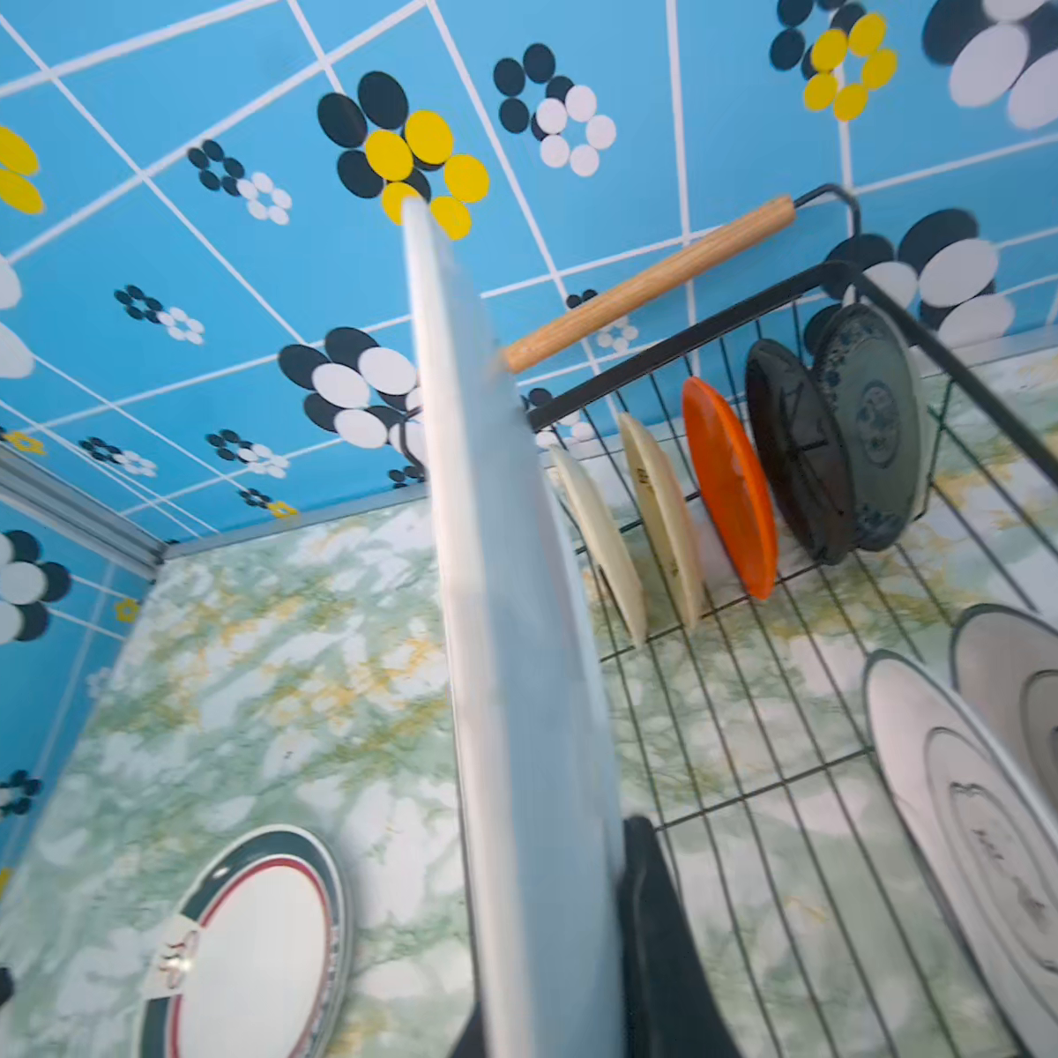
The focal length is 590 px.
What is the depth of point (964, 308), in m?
0.495
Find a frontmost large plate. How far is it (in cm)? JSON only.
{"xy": [1009, 872], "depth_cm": 23.0}
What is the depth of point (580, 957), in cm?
6.1
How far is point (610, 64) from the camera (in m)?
0.379
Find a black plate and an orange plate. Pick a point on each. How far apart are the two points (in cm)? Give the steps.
Black plate: at (798, 438), depth ≈ 36.3 cm
Orange plate: at (727, 468), depth ≈ 36.4 cm
Gap in the image plane ≈ 4.6 cm
Depth gap = 36.4 − 36.3 = 0.1 cm
Distance = √(gap in the image plane² + depth gap²) = √(4.6² + 0.1²) = 4.6 cm
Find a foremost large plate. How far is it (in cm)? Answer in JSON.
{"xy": [246, 975], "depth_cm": 43.3}
